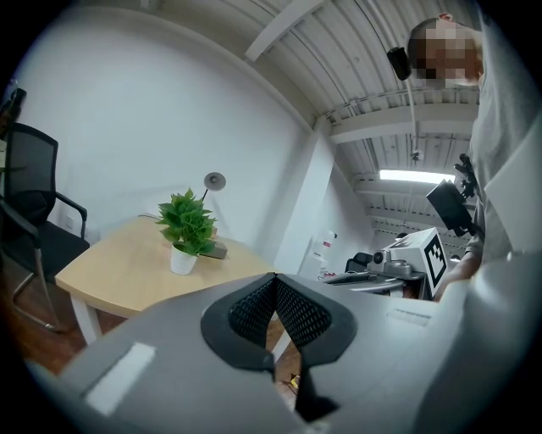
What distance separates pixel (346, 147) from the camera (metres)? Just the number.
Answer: 2.22
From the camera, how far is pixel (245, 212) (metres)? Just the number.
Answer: 1.33
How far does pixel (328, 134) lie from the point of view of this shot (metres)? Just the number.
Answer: 1.72
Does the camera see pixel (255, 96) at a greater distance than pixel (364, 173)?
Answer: No
